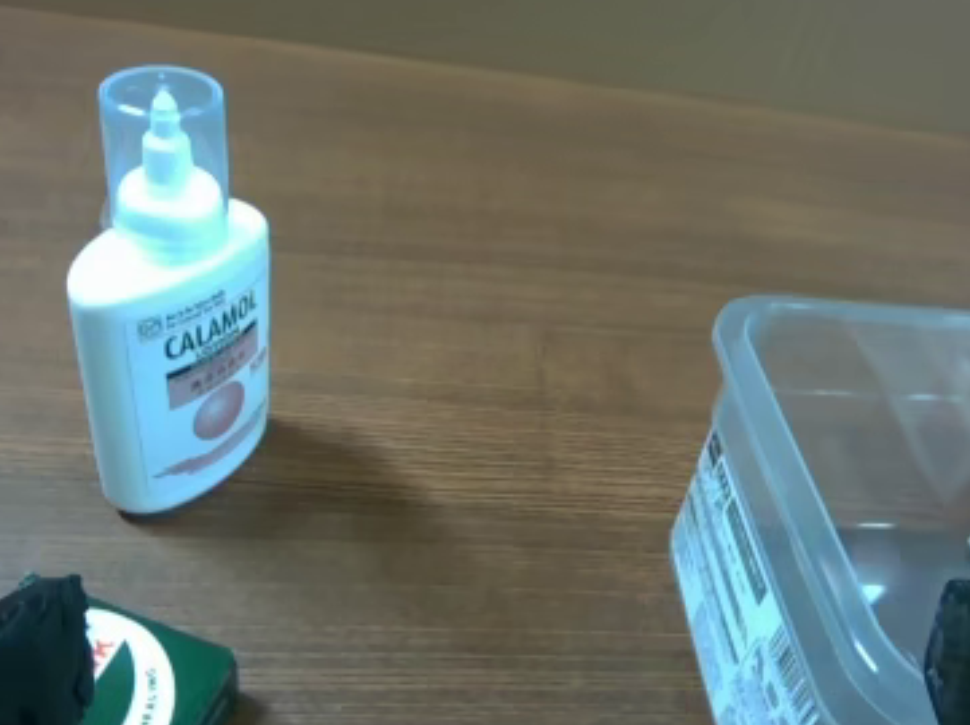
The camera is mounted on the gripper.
### State the distance between the gripper fingertips and the white calamine bottle. Answer in centimetres.
16.7 cm.

### Relative to the hand, does the container located at [893, 406] fall on the left or right?
Right.

### how far ahead along the gripper direction is the container located at [893, 406]
Answer in centimetres.
17.4 cm.

